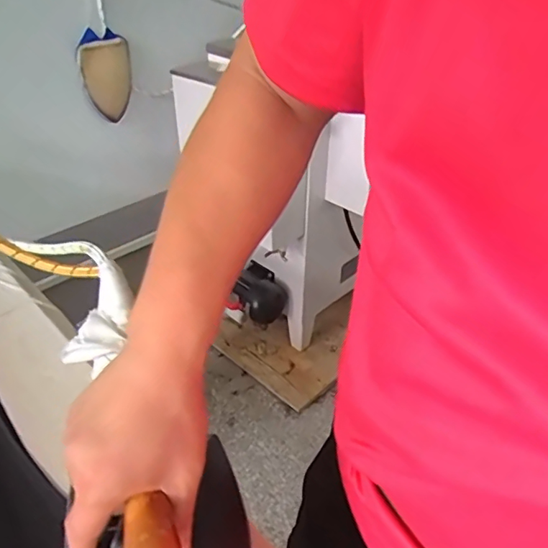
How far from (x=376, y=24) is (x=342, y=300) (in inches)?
65.51

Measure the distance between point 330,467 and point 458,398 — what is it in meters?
0.500

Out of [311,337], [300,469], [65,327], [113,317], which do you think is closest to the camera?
[113,317]

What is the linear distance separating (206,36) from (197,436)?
1.423m

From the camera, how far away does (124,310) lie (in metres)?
0.436

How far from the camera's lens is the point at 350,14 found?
283mm

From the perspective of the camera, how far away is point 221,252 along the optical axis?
0.349m

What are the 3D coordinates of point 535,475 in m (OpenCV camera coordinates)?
(0.116, 0.089, 0.227)

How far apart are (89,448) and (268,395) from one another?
1.396 meters

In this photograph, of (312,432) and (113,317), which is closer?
(113,317)

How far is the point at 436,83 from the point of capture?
238mm

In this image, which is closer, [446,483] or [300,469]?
[446,483]

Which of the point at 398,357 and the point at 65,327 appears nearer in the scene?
the point at 398,357

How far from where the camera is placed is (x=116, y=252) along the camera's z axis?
166.6 cm

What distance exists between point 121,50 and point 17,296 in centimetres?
91.5

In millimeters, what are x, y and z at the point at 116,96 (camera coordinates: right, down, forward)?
(-426, -480, 1403)

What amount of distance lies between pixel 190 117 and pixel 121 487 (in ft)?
4.381

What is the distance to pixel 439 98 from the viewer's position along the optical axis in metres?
0.236

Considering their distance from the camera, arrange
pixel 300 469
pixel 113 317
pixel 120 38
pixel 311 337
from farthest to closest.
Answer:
pixel 311 337
pixel 300 469
pixel 120 38
pixel 113 317

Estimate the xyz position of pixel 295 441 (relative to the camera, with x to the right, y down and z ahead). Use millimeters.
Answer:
(65, 499, 1526)

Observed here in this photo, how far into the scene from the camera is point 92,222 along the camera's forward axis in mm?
1535

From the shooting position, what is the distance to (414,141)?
0.824 ft

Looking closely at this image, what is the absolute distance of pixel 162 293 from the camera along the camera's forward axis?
33.4 centimetres
